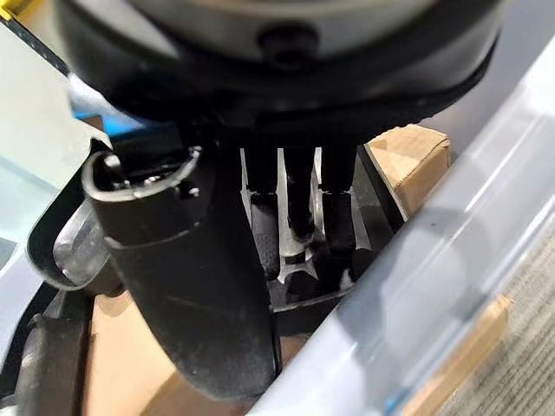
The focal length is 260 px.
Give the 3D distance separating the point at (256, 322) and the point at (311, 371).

about 2.6 cm

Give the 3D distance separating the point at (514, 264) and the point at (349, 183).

about 5.8 cm

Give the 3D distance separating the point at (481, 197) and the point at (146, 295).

about 10.1 cm

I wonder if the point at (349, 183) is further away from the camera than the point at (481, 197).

yes

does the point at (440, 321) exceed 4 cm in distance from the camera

yes

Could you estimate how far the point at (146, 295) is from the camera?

about 6.1 cm

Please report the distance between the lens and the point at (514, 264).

about 7.9 cm

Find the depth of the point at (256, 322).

about 7.1 cm

